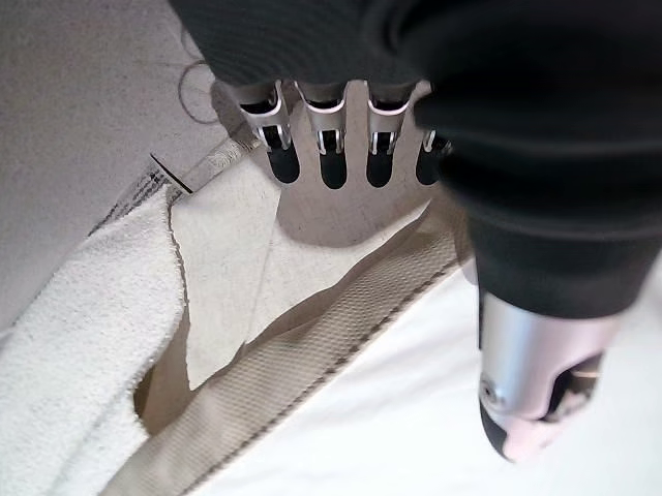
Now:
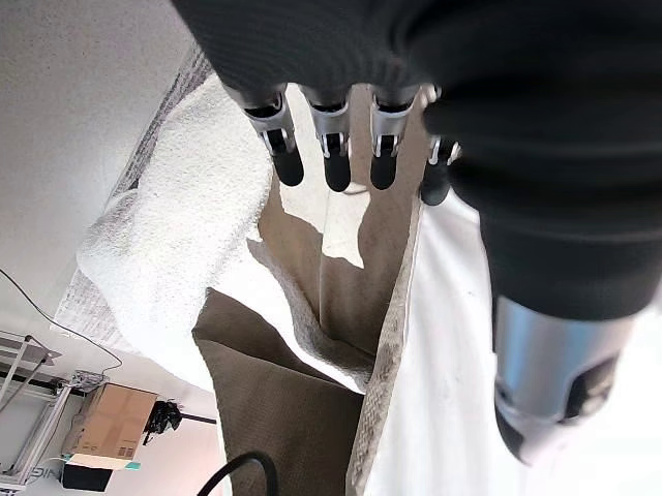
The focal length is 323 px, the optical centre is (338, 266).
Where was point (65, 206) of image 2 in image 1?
out of view
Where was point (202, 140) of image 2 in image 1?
[107, 273]
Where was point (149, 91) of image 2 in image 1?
[80, 221]
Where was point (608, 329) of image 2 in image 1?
on the gripper
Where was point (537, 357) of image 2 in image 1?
on the gripper
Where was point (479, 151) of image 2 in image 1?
on the gripper
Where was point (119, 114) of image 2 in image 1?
[39, 242]
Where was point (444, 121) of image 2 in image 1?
on the gripper
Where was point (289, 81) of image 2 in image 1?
on the gripper
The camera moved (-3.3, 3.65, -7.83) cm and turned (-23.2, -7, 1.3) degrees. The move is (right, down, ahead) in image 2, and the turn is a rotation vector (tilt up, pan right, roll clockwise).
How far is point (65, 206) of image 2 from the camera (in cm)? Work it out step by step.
Same point in image 1: out of view, so can't triangulate
Depth by eye ≈ 94.9 cm
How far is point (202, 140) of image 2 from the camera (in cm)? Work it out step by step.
Same point in image 1: (107, 273)
Lens distortion: small
Corrected for the turn = (107, 273) rotated by (23.2, 7, -1.3) degrees = (148, 146)
Shift in x = 148 - 202 = -54 px
Pixels from centre = 148 - 338 = -190 px
Depth = (focal length · move right - pixels from centre · move ahead) / shift = (323 · (-3.3) - (-190) · (-7.83)) / (-54) = (-1065.9 - 1487.7) / (-54) = -2553.6 / (-54) = 47.3 cm
